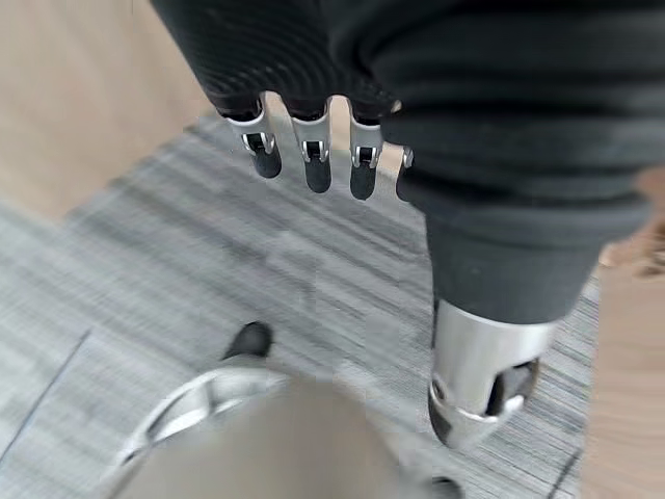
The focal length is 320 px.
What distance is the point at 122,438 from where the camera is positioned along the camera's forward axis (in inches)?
19.87

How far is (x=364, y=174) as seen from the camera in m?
0.175

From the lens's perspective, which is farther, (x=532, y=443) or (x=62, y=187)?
(x=532, y=443)

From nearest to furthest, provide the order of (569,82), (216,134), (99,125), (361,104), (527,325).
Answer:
(569,82), (527,325), (361,104), (99,125), (216,134)

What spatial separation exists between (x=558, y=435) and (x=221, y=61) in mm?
794

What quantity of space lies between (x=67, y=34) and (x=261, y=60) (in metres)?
0.435

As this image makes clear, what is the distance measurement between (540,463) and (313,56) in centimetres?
77.3

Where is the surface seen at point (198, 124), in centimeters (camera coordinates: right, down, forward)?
(-27.3, -27.9, 63.5)

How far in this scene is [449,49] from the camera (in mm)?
47

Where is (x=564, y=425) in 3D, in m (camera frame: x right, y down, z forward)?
(0.427, 0.300, 0.614)

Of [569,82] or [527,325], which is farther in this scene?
[527,325]

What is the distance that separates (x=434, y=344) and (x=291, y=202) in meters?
0.602

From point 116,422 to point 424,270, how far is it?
59.8cm

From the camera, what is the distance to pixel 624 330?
22.60 inches

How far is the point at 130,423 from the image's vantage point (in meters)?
0.512

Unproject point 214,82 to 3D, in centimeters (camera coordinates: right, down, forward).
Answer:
(-3.5, -5.2, 9.2)

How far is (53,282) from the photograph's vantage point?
54.5 centimetres

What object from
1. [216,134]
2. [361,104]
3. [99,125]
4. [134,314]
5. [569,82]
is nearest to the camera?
[569,82]

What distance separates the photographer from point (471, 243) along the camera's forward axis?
60 mm

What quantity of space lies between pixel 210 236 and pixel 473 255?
0.616 m

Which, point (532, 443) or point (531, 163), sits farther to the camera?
point (532, 443)

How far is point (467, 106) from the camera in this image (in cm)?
5.2

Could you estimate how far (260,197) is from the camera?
25.67 inches
